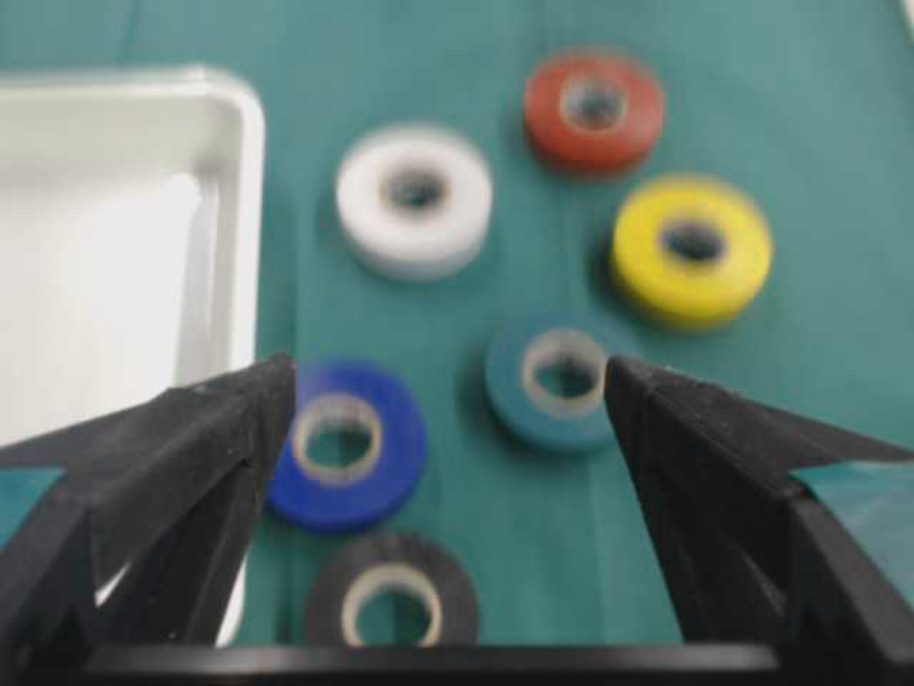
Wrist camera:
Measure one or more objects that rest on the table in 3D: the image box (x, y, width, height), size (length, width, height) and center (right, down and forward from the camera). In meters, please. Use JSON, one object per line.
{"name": "yellow tape roll", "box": [610, 176, 163, 154], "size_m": [0.077, 0.072, 0.022], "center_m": [0.112, -0.043, 0.444]}
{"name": "white tape roll", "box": [336, 124, 157, 156], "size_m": [0.084, 0.078, 0.019], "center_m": [-0.022, -0.071, 0.454]}
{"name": "red tape roll", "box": [524, 53, 140, 123], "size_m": [0.075, 0.072, 0.018], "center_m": [0.072, -0.121, 0.488]}

